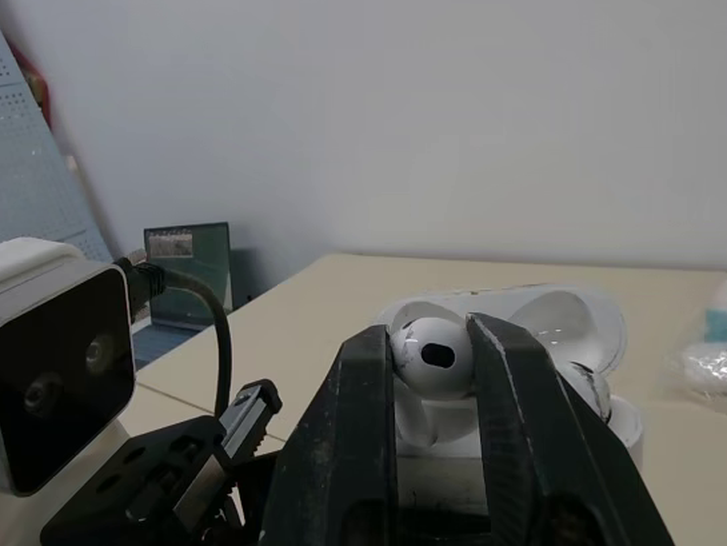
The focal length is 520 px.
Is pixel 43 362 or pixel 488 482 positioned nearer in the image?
pixel 488 482

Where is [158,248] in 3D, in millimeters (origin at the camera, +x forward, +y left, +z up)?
(1121, 433, 50)

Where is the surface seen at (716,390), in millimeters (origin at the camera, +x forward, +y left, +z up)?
(368, -261, -87)

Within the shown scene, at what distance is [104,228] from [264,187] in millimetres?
658

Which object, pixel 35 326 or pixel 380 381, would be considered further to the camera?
pixel 35 326

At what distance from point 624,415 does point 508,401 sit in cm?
4.0

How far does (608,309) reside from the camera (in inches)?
3.97

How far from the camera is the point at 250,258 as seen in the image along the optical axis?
3.435ft

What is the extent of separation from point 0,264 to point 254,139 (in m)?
0.82

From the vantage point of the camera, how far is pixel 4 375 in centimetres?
10.1

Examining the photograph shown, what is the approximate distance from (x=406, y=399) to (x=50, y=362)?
0.08 meters

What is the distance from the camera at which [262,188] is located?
938 mm

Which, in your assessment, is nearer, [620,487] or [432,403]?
[620,487]

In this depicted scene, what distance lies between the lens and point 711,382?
1.210 ft

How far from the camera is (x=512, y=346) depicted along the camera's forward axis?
7.9 centimetres

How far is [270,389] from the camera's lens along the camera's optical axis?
6.83 inches

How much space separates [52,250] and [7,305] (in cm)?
2.4

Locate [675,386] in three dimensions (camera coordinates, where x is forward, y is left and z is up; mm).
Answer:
(404, -252, -91)

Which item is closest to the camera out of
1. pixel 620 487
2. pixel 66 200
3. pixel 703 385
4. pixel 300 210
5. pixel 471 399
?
pixel 620 487

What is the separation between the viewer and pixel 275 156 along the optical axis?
0.89 m

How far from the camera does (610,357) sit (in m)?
0.10

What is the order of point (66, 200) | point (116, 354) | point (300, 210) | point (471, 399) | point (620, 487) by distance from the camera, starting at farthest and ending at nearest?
point (66, 200)
point (300, 210)
point (116, 354)
point (471, 399)
point (620, 487)

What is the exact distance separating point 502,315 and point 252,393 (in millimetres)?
92
